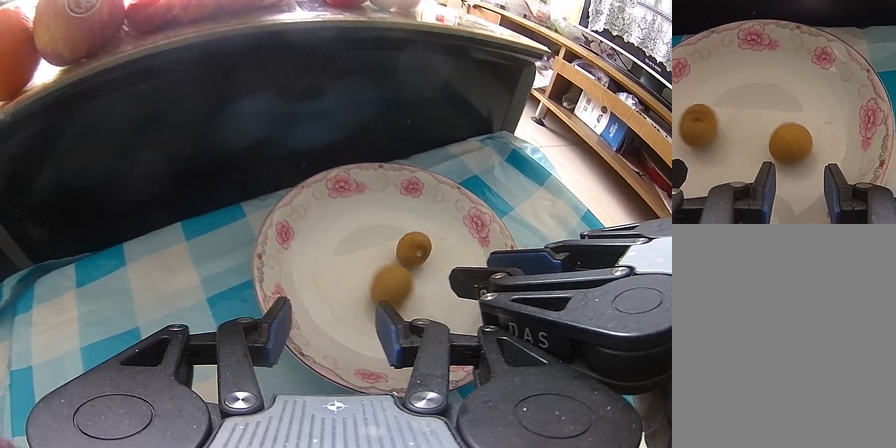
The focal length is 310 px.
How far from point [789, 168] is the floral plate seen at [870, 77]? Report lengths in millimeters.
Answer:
My estimate is 79 millimeters.
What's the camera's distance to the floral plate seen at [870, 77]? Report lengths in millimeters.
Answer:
Roughly 194 millimeters from the viewpoint.
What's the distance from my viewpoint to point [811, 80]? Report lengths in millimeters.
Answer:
Close to 225 millimeters.
